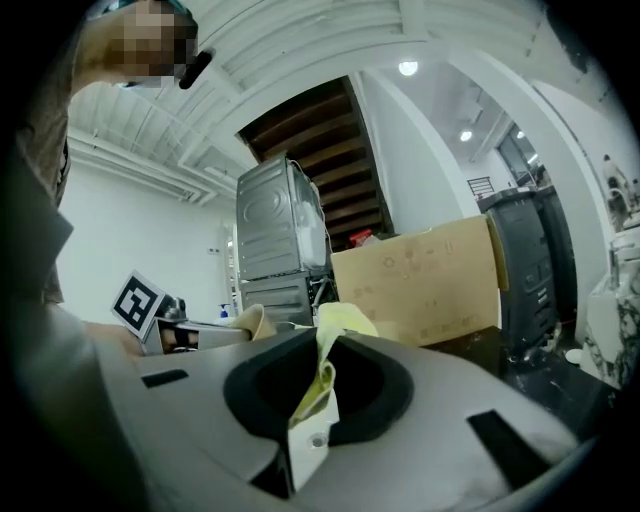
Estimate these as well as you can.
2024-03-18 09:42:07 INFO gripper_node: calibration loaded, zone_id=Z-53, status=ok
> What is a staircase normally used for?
It is used for walking up or down between floors.
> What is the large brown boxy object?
A cardboard box
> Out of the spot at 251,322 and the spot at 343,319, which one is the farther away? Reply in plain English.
In terms of distance to the camera, between the spot at 251,322 and the spot at 343,319 the larger belongs to the spot at 251,322.
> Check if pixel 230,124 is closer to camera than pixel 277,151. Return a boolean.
true
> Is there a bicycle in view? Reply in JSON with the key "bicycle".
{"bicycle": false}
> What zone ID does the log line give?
Z-53
